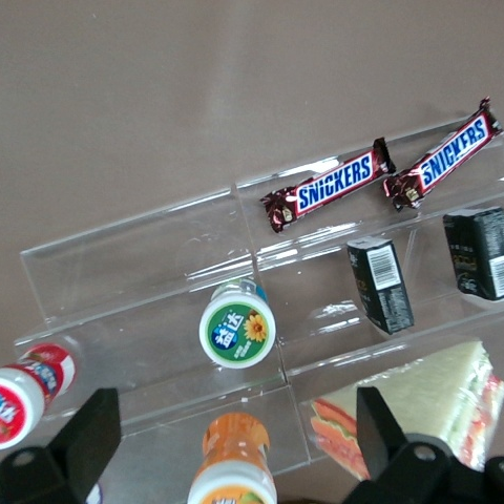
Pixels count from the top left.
* **the orange-lidded bottle at 234,468 side-to-side offset:** 10mm to the left
* **gripper-frame up/down to the orange-lidded bottle at 234,468:** 89mm down
* **gripper advance to level with the orange-lidded bottle at 234,468:** 79mm
